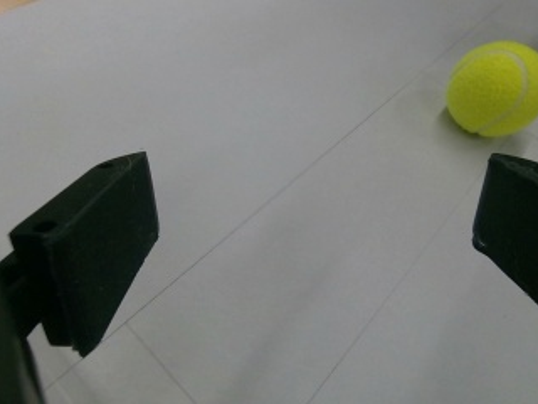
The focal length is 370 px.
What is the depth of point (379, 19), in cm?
37.2
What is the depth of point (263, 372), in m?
0.175
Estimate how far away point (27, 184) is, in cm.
21.8
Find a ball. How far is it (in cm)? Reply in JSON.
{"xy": [498, 90], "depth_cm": 24.0}
